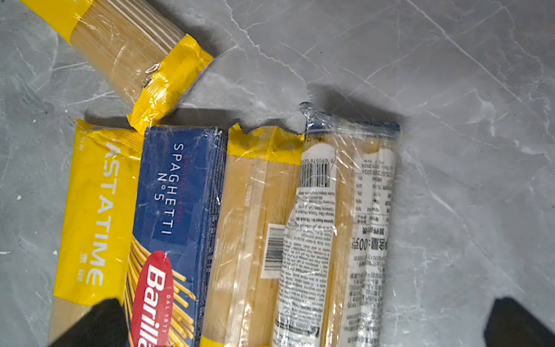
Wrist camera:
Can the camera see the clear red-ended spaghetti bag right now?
no
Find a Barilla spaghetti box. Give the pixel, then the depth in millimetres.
(169, 244), 316 millimetres
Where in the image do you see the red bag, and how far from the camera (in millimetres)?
can't see any red bag
